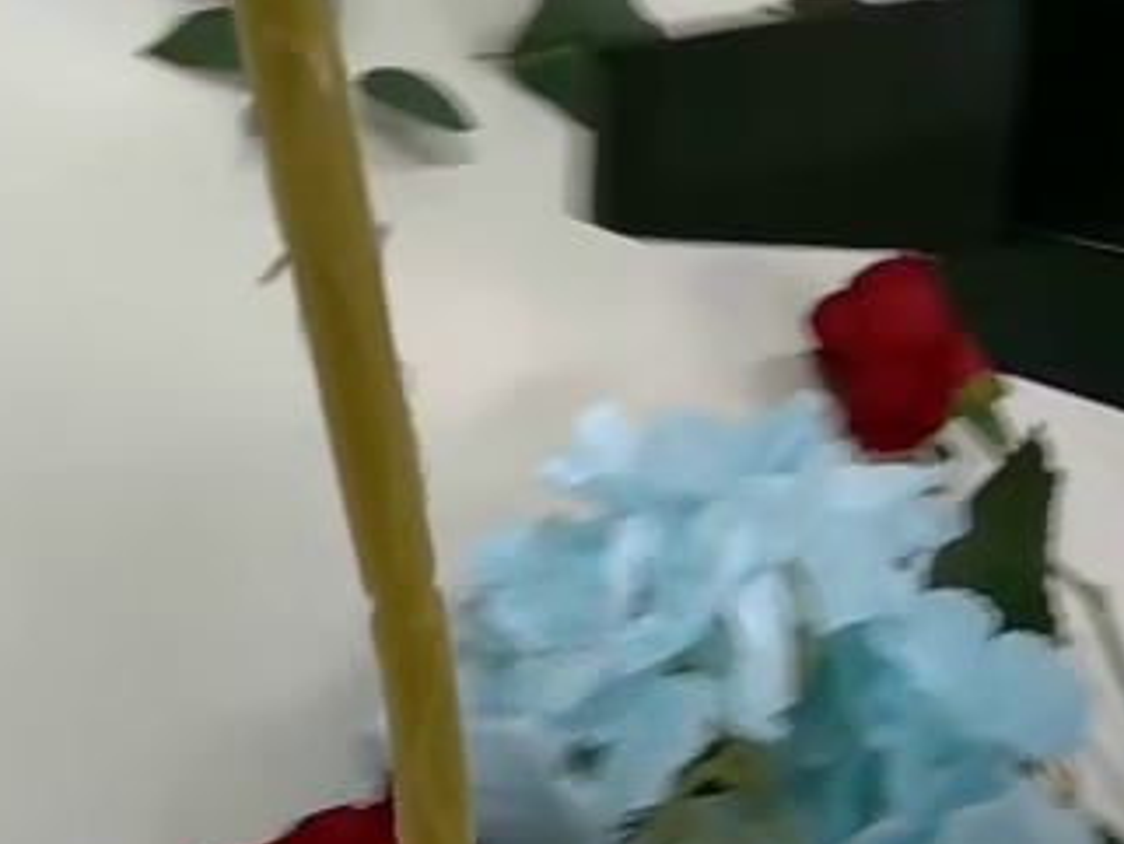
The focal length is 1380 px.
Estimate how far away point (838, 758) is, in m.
0.382
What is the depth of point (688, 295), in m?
0.541
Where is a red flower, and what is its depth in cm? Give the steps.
Pixel: (894, 351)
Endpoints: (853, 281), (938, 430)
Size in pixels = sqrt((938 - 853)**2 + (430 - 281)**2) = 172 px
True size ~ 6.4 cm
Distance from the camera = focal length * true size / size in pixels = 1380 * 6.4 / 172 = 51.3 cm
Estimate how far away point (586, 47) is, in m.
0.568
